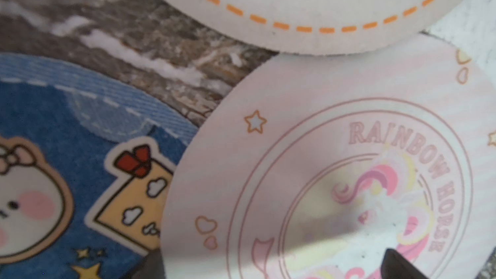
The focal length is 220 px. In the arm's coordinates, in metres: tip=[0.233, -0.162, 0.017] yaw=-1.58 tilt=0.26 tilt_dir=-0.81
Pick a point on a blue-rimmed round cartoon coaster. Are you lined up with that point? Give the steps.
Blue-rimmed round cartoon coaster: pixel (49, 177)
Where the gripper would land: (271, 244)
Offset right in the picture: about -0.079 m
Offset up in the picture: about 0.039 m
Picture right, in the arm's axes = (cos(yaw), sin(yaw)) = (cos(-1.58), sin(-1.58)) = (-0.009, -1.000)
Picture up, in the arm's axes = (-sin(yaw), cos(yaw)) = (1.000, -0.009)
Move = offset right * picture right + offset up * picture up = -0.079 * (-0.009, -1.000) + 0.039 * (1.000, -0.009) = (0.040, 0.079) m
New position = tip + move = (0.233, -0.162) + (0.040, 0.079) = (0.273, -0.083) m
Distance to move = sqrt(0.040^2 + 0.079^2) = 0.089 m
Lined up (within 0.02 m)? 0.089 >= 0.02, so no
